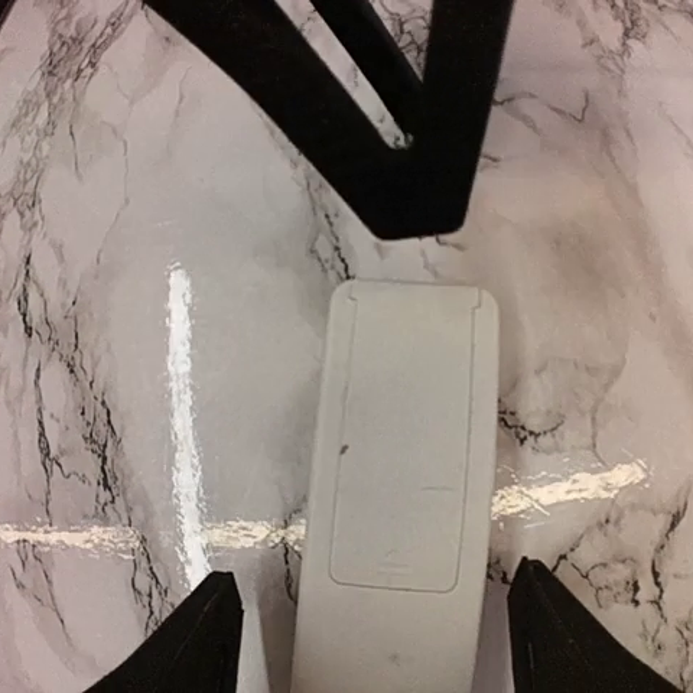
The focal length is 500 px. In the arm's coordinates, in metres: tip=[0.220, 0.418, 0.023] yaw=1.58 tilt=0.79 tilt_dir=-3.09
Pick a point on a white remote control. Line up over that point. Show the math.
White remote control: pixel (403, 458)
Where the gripper would land: (376, 592)
Offset right in the picture ≈ 0.006 m
Offset up in the picture ≈ 0.027 m
Picture right, in the arm's axes = (cos(yaw), sin(yaw)) = (cos(1.58), sin(1.58)) = (-0.009, 1.000)
Picture up, in the arm's axes = (-sin(yaw), cos(yaw)) = (-1.000, -0.009)
Move = offset right · picture right + offset up · picture up = 0.006 · (-0.009, 1.000) + 0.027 · (-1.000, -0.009) = (-0.027, 0.006) m
New position = tip + move = (0.220, 0.418) + (-0.027, 0.006) = (0.193, 0.424) m
Distance to move = √((-0.027)² + 0.006²) = 0.028 m
Lined up before moving (within 0.02 m)? 0.028 ≥ 0.02, so no
